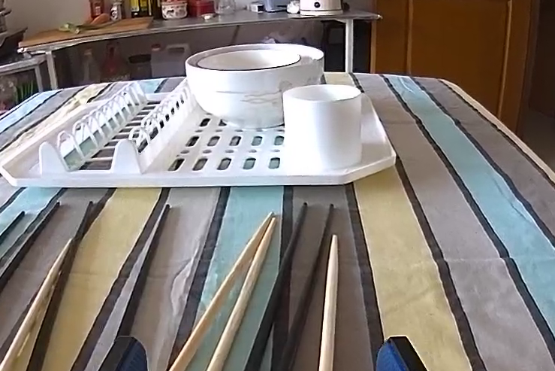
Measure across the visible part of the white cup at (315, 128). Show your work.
True size ≈ 6.3 cm
Edge pixels: (285, 128), (360, 128)
Apparent size = 360 - 285 = 75 px
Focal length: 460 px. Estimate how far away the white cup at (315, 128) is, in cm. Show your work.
Depth = focal length * true size / apparent size = 460 * 6.3 / 75 = 38.6 cm
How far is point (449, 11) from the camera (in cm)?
153.9
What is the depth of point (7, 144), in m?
0.534
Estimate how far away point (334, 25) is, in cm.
170.6
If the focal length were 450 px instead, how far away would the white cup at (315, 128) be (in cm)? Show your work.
Depth = focal length * true size / apparent size = 450 * 6.3 / 75 = 37.8 cm
